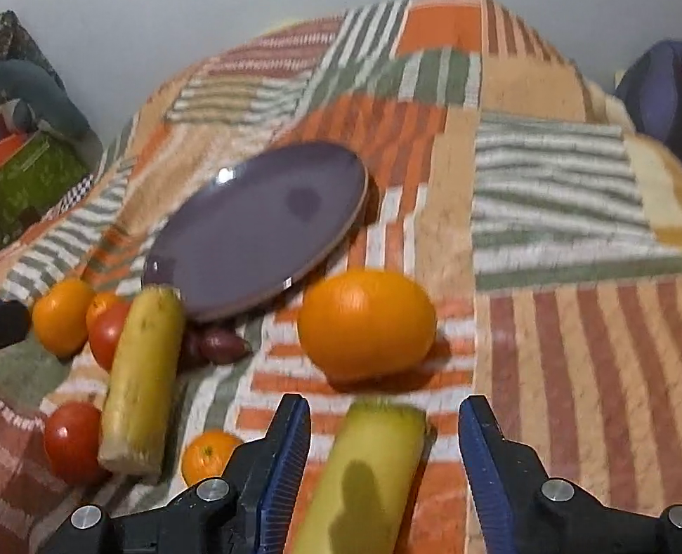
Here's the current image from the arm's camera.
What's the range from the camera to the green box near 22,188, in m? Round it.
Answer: 1.25 m
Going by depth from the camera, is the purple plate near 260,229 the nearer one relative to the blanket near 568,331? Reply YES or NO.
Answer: NO
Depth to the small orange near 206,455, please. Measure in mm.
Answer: 169 mm
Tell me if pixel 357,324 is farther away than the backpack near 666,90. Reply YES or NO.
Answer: NO
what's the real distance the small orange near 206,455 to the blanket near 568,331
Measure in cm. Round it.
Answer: 18 cm
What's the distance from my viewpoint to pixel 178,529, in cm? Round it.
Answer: 6 cm
